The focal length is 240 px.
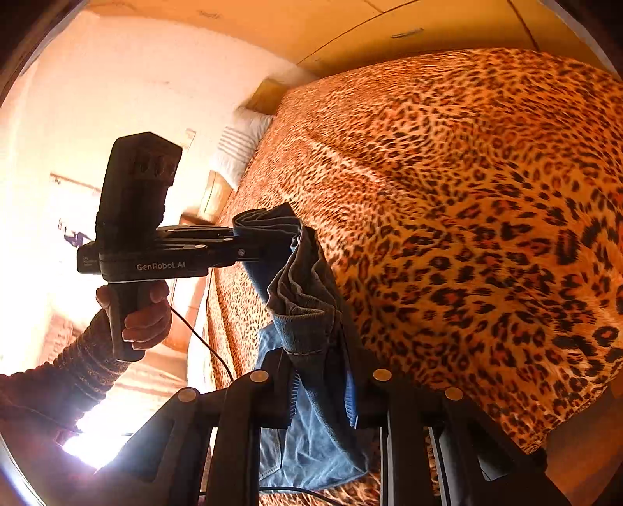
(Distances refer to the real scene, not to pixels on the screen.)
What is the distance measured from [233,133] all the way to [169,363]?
2992 mm

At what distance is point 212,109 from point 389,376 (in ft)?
6.108

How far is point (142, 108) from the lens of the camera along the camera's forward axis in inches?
44.37

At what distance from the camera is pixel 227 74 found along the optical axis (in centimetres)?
115.7

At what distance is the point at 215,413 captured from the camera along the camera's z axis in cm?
6.0

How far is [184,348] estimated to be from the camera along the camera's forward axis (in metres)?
2.559

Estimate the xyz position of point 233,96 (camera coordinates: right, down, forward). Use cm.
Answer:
(-58.3, -119.1, 128.3)

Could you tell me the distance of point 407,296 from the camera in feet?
0.619

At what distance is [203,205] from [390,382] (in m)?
2.012

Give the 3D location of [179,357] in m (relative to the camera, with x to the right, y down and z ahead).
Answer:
(-1.880, 1.239, 2.720)

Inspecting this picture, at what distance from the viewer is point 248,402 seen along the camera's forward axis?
6.3cm

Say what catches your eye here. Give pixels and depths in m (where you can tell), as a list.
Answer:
- white pillow [241, 148]: 1.270 m
- pants [307, 307]

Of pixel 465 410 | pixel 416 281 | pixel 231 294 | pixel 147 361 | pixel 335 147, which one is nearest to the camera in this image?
pixel 465 410

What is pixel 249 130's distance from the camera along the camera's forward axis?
3.973 feet

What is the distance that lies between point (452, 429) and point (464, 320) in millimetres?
114

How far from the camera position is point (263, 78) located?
1232 mm

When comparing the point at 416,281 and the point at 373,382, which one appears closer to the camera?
the point at 373,382

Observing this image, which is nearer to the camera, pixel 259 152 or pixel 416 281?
pixel 416 281
